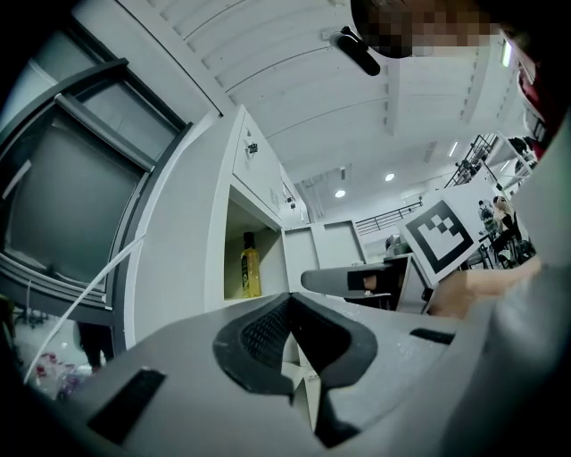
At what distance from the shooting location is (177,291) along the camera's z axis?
161 millimetres

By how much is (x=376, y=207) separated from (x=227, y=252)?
21.960ft

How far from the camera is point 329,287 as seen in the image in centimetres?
13.8

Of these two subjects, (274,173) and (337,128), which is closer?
(274,173)

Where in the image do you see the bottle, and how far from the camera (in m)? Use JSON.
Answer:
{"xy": [251, 265], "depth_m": 0.390}

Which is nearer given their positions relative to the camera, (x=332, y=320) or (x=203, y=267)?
(x=332, y=320)

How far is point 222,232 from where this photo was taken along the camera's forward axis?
0.197 m

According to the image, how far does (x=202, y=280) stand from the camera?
146mm

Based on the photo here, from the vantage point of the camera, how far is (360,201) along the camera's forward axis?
5497 millimetres

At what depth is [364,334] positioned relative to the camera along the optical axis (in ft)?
0.157

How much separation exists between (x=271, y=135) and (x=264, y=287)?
180.5 centimetres

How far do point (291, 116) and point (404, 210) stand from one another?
7.075 meters

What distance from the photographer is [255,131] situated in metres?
0.488

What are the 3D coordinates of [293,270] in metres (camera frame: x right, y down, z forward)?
(0.019, 0.134, 0.406)

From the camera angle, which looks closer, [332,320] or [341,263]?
[332,320]

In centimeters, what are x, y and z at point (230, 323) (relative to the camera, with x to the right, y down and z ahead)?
(-3.0, 5.2, 6.1)

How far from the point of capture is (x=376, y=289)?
0.361 feet

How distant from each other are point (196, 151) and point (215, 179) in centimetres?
31.3
